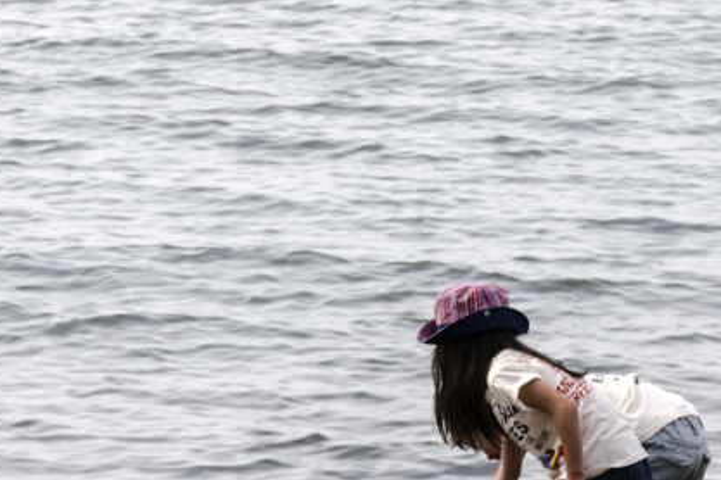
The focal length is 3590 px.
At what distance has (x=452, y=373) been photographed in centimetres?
1080

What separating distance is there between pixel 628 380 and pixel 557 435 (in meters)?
0.86

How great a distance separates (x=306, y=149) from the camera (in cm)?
2558

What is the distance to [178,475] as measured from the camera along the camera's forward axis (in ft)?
50.5

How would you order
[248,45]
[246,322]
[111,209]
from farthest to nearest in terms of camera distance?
[248,45] > [111,209] > [246,322]

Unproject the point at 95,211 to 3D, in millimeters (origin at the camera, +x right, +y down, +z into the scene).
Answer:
(-1672, -181, 22884)

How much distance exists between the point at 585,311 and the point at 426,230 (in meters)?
2.68

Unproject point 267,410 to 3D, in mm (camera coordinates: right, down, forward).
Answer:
(-439, 803, 16998)

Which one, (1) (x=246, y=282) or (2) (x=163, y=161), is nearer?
(1) (x=246, y=282)

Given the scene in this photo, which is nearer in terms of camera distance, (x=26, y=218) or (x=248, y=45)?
(x=26, y=218)

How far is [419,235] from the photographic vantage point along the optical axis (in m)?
22.2

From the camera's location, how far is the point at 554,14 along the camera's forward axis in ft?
106

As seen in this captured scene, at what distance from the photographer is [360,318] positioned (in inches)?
774

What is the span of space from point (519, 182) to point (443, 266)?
329 centimetres

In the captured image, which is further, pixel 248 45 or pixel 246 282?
pixel 248 45

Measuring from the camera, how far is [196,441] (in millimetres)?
16186

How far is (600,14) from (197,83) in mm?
5078

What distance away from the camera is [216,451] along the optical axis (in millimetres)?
15938

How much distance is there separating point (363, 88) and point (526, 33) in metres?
3.39

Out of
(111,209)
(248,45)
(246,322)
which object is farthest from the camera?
(248,45)

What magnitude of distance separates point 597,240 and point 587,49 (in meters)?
8.44

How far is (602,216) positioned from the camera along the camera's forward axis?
22.9m

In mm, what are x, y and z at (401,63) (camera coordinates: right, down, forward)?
(341, -1459, 29598)
